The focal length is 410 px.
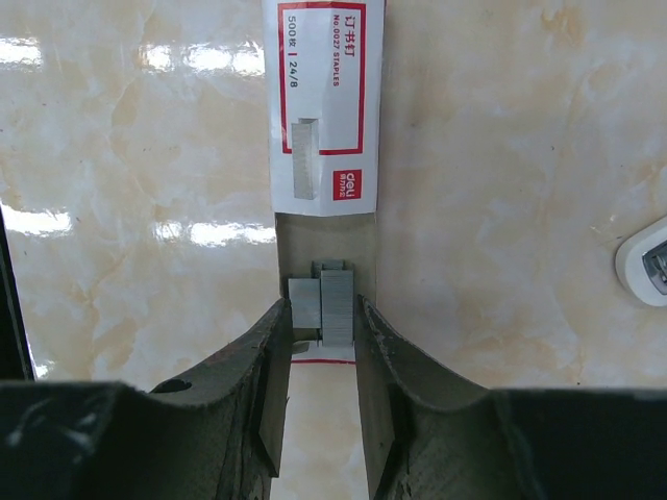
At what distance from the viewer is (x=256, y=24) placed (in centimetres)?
13.9

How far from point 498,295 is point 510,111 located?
0.231 feet

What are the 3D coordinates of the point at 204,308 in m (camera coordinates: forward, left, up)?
(0.174, 0.055, -0.024)

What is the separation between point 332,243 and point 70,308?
4.77 inches

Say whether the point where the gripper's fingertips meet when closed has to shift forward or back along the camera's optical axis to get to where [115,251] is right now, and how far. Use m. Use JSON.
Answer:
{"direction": "forward", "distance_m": 0.019}

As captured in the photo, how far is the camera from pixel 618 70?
137 mm

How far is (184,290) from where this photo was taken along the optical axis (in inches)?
6.75

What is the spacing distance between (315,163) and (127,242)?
0.089m

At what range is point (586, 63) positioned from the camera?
13.7 cm

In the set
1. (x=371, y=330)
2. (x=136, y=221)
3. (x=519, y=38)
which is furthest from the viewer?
(x=136, y=221)

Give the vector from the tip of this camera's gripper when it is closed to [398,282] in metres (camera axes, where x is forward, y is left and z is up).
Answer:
(0.016, -0.030, 0.008)

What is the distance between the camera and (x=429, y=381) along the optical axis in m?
0.079

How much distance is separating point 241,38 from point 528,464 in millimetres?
150

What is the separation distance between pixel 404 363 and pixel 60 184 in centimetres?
15.2

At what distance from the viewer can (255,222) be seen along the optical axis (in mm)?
161

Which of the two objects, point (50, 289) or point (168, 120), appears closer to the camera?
point (168, 120)

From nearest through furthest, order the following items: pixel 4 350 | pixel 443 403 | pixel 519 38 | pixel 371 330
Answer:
pixel 443 403
pixel 371 330
pixel 519 38
pixel 4 350

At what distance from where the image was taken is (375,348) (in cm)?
9.8

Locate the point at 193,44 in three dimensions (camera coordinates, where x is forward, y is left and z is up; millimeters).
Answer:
(142, 49, 73)

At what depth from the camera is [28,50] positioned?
0.477 feet

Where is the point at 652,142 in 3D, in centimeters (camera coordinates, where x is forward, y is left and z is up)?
(14.3, -11.3, 3.9)

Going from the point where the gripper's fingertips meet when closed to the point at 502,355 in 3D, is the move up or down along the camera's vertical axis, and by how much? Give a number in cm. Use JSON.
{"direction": "down", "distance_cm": 2.3}

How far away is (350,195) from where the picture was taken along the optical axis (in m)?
0.138

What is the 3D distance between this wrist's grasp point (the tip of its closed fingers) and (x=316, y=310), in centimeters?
0.8

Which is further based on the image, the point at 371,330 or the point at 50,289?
the point at 50,289

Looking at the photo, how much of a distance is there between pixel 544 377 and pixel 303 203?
0.129m

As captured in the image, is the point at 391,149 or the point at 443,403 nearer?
the point at 443,403
